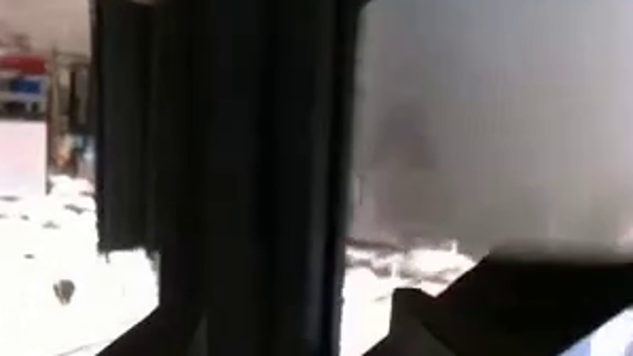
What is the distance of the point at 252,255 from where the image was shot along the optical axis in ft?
0.455

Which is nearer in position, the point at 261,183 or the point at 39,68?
the point at 261,183

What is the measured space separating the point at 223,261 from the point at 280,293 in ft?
0.044

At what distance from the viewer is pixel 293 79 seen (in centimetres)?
13.7

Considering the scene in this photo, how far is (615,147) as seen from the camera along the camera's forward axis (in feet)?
0.323

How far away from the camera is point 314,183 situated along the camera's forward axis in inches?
5.37

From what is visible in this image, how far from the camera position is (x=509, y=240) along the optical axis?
9.7cm

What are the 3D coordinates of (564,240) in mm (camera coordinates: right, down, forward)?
(34, 9, 97)

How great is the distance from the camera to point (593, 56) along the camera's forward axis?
9.8cm

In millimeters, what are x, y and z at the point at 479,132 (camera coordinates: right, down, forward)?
(22, -6, 99)

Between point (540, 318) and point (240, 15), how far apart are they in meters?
0.079

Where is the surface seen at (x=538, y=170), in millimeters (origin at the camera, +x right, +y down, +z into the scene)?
(30, -1, 97)

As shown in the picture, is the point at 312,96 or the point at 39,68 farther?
the point at 39,68

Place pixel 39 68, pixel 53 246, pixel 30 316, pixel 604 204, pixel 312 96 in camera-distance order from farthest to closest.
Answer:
pixel 39 68 > pixel 53 246 > pixel 30 316 > pixel 312 96 > pixel 604 204

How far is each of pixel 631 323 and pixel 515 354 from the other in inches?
24.99

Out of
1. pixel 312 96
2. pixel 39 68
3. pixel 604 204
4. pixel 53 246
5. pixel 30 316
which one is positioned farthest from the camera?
pixel 39 68

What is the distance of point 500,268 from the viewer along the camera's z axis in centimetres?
11.8

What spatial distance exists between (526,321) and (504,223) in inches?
1.06

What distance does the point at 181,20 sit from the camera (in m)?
0.144

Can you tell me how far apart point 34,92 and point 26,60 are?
245mm

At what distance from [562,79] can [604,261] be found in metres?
0.030

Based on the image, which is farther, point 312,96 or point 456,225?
point 312,96

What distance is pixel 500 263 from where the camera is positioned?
0.387 feet
